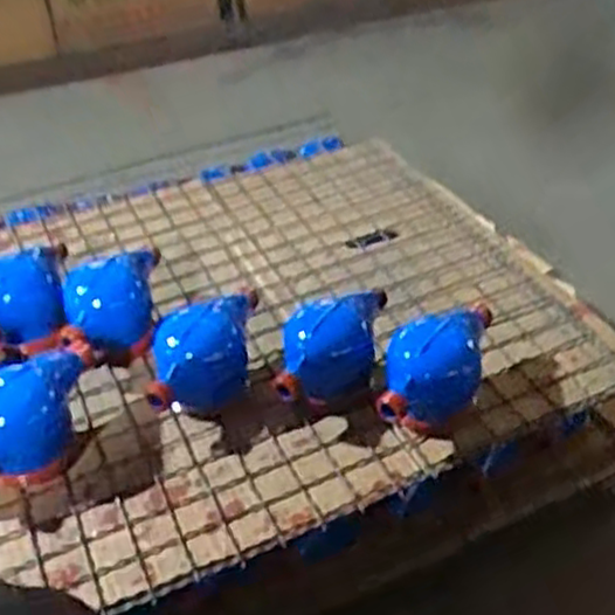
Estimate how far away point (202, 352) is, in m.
0.755
